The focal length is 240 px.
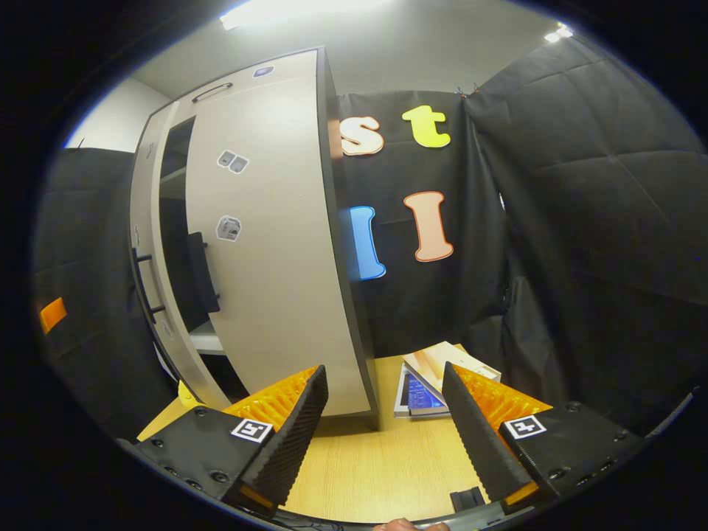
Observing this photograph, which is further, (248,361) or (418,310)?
(418,310)

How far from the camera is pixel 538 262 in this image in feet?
2.087

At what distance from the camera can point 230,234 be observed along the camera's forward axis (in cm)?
32.3

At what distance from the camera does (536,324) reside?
0.682 metres

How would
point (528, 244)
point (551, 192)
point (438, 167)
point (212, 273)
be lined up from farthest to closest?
point (438, 167) → point (528, 244) → point (551, 192) → point (212, 273)

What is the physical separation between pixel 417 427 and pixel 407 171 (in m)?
0.941

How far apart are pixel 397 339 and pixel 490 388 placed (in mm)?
827

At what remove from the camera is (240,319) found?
350mm

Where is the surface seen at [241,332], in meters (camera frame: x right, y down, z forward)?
(-0.195, 0.125, 0.354)

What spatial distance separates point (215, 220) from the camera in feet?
1.035

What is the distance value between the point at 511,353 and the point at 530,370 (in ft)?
0.428

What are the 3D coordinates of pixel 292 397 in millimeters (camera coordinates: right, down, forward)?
(-34, 77, 102)

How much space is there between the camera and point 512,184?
0.668 m

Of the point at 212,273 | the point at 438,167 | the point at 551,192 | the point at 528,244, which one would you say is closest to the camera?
the point at 212,273

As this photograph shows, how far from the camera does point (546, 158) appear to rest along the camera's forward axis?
45.6 centimetres

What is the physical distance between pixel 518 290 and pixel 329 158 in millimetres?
882

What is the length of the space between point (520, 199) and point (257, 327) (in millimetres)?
887

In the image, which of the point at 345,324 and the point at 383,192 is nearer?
the point at 345,324

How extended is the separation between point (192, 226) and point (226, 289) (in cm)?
12.9

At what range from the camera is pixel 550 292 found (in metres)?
0.592

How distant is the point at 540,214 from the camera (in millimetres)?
570

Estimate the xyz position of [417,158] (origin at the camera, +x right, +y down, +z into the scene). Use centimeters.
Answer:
(23.4, -47.7, 81.4)

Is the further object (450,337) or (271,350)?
(450,337)
